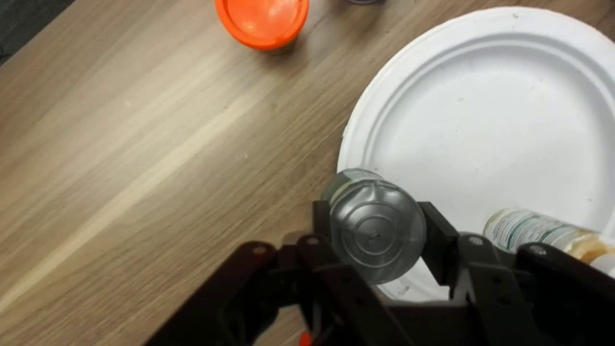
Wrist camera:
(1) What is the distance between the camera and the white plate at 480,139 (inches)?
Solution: 9.9
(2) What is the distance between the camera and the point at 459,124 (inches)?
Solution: 9.9
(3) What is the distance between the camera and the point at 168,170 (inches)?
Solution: 10.0
